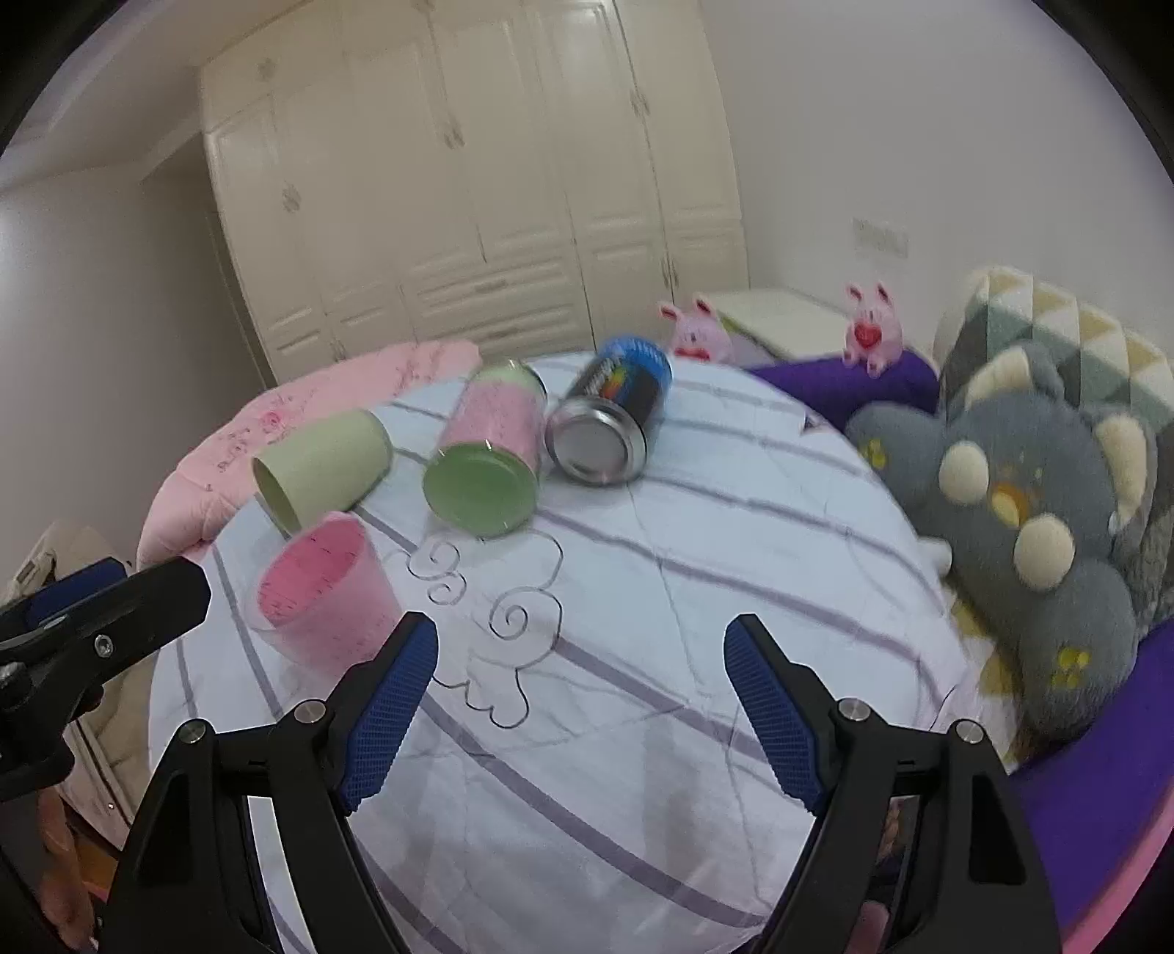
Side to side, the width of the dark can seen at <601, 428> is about six centimetres.
